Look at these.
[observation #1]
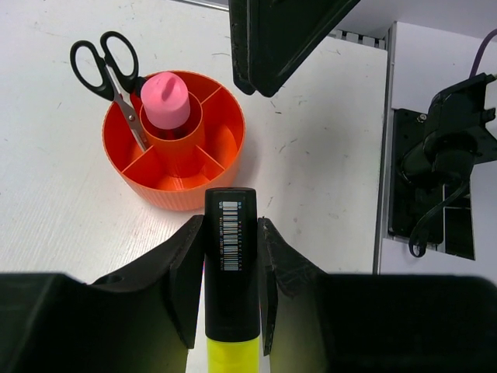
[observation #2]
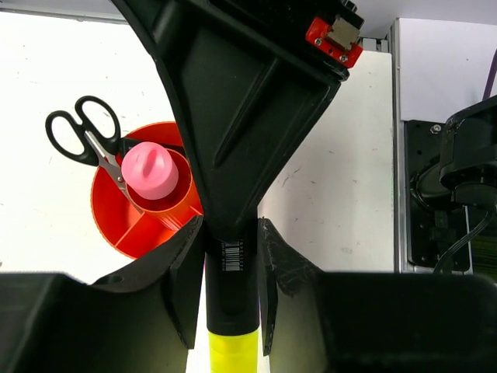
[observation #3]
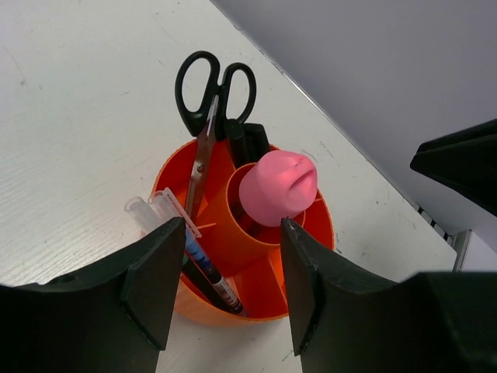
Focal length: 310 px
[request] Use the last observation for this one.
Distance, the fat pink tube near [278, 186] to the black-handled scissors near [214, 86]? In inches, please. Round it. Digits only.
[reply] 4
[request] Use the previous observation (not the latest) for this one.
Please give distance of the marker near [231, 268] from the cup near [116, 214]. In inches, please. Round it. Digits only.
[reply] 9
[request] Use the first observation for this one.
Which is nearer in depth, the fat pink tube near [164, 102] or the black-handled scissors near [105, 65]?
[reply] fat pink tube
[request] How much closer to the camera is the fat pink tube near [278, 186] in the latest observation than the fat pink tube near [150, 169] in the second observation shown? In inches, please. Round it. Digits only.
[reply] 3
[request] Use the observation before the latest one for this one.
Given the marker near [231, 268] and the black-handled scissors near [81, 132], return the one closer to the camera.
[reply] marker
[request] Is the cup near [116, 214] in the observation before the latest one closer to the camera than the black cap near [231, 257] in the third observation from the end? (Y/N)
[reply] N.
